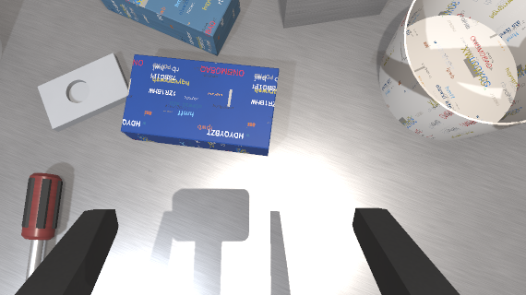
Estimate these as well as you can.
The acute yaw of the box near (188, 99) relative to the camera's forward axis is 86 degrees.
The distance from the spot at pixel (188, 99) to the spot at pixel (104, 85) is 8.9 centimetres.
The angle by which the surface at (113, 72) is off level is 0 degrees.
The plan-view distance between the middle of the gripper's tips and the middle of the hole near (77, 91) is 20.0 centimetres.
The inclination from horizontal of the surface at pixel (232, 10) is 89 degrees.
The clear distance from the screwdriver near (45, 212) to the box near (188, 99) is 7.1 centimetres.
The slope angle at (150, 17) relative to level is 90 degrees.
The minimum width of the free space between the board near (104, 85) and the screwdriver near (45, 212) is 4.3 centimetres.
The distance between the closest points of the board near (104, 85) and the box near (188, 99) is 0.7 centimetres.
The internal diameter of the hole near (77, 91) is 2.3 centimetres.
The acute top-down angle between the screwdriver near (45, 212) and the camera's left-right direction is 87 degrees.
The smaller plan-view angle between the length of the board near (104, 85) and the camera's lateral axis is 24 degrees.
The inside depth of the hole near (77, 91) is 0.5 centimetres.
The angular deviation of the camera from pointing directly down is 13 degrees.
